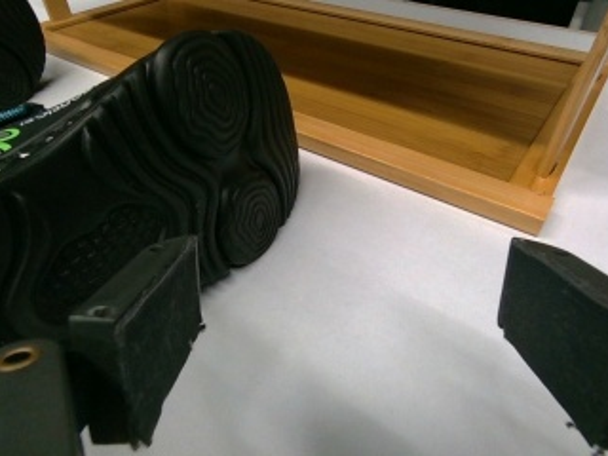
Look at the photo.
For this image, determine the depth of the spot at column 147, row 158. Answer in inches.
4.8 in

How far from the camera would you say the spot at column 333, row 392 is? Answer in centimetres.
13.5 cm

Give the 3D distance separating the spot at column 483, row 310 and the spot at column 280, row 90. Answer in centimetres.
11.9 cm

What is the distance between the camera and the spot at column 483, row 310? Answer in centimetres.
15.7 cm

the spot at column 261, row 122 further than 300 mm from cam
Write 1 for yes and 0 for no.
0

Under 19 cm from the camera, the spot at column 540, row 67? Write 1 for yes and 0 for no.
0

